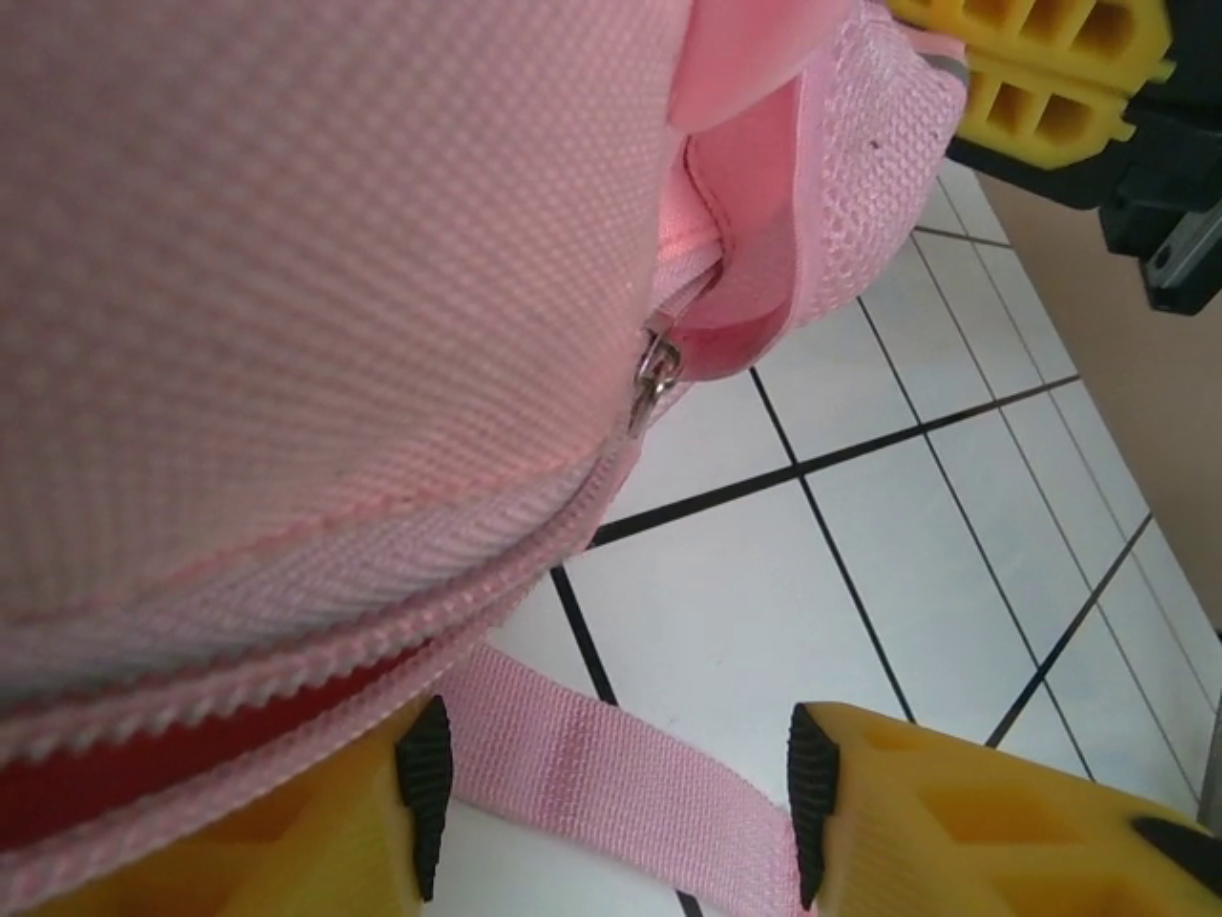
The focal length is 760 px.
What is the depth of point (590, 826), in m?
0.13
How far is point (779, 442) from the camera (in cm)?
22.1
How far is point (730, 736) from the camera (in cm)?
16.1
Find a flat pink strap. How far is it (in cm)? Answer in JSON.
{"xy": [573, 751], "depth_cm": 13.3}
